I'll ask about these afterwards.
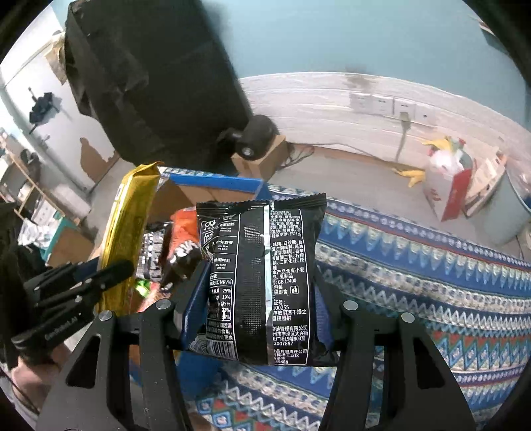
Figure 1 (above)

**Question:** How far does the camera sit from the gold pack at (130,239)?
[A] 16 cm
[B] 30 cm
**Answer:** A

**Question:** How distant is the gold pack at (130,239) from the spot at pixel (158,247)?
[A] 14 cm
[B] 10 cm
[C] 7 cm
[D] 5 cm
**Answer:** A

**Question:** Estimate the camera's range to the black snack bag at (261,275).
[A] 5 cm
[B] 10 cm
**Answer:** B

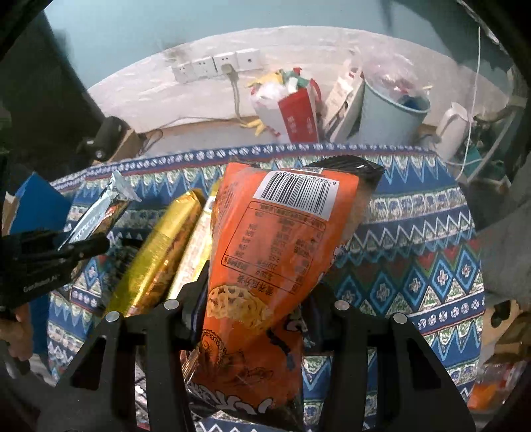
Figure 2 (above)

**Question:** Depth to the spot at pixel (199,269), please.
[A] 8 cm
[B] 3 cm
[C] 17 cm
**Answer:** C

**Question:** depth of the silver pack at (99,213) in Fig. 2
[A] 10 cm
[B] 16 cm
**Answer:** B

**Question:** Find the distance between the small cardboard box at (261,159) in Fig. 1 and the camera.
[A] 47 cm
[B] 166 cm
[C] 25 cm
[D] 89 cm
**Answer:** D

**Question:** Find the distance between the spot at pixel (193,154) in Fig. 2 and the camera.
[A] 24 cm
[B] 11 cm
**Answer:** A

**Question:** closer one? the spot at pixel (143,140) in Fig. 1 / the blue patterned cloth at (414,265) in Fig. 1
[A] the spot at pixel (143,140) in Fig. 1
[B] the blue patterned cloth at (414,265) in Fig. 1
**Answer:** B

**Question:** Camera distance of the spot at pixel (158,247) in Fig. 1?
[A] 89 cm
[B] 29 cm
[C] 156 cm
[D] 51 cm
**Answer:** B

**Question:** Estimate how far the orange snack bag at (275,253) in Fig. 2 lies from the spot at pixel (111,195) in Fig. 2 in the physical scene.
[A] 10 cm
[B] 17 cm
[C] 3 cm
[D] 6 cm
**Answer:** B

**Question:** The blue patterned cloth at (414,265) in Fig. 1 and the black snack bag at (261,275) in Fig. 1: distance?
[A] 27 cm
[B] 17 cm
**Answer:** A

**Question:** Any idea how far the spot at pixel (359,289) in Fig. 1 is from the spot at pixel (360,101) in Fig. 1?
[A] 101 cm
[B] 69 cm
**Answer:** B

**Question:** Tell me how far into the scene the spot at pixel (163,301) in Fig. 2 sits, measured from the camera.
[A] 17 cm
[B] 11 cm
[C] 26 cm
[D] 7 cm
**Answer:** A

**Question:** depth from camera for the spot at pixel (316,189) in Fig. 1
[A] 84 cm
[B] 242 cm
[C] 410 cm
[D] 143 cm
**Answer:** A

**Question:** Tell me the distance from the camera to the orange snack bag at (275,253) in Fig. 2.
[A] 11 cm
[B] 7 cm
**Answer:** B

